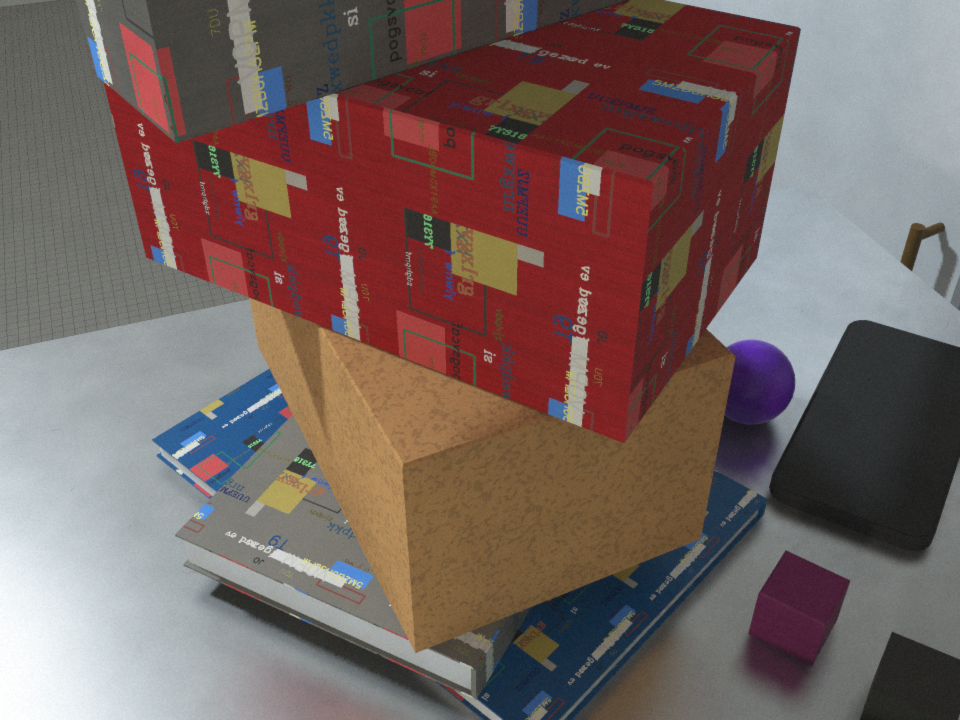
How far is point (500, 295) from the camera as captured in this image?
0.31 meters

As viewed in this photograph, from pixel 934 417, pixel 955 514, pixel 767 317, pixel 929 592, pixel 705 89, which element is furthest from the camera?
pixel 767 317

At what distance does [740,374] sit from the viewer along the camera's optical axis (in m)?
0.48

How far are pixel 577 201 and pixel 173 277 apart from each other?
181.7cm

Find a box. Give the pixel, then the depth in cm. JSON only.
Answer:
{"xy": [499, 203], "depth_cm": 28.8}

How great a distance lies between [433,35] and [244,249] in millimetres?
101

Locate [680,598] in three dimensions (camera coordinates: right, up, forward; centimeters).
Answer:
(8.0, -9.5, 42.0)

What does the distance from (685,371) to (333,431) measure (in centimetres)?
13.1

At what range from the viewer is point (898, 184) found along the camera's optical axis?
879mm

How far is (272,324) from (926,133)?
614mm

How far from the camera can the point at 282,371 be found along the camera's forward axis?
45.6 cm

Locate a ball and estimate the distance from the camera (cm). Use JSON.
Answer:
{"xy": [759, 382], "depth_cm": 47.5}

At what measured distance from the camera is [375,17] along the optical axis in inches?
11.57

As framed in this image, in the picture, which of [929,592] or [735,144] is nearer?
[735,144]

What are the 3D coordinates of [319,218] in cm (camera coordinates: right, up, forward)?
(-5.0, 4.4, 33.0)

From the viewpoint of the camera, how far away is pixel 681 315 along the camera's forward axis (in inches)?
12.74

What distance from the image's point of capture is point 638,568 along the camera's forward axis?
0.42 metres

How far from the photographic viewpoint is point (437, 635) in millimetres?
366

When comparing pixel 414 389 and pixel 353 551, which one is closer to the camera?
pixel 414 389
